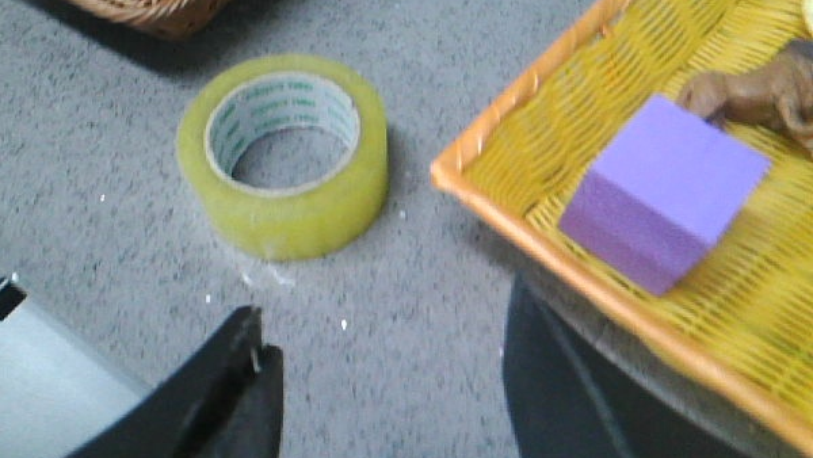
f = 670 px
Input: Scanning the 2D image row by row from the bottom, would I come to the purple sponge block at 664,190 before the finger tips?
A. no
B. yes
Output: A. no
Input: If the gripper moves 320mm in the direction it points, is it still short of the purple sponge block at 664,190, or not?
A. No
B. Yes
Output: A. No
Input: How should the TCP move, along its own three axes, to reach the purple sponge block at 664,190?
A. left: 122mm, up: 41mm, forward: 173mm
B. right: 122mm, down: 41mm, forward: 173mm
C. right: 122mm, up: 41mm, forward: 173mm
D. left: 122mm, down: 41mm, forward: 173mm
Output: B. right: 122mm, down: 41mm, forward: 173mm
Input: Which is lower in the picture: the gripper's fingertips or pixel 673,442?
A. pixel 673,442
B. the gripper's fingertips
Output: A. pixel 673,442
